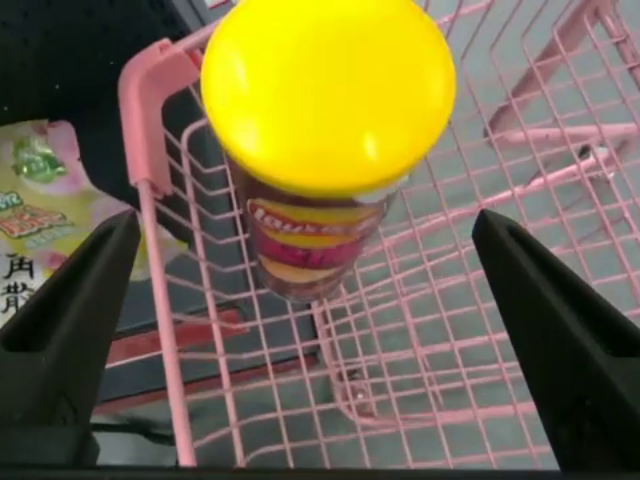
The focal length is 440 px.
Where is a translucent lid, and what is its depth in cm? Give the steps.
Pixel: (330, 72)
Opposite edges: (203, 98), (454, 98)
Apparent size = 454 - 203 = 251 px
Physical size: about 7.0 cm
Depth = focal length * physical size / apparent size = 440 * 7.0 / 251 = 12.3 cm
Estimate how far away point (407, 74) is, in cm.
12.2
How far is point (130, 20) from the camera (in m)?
0.432
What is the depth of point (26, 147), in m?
0.296
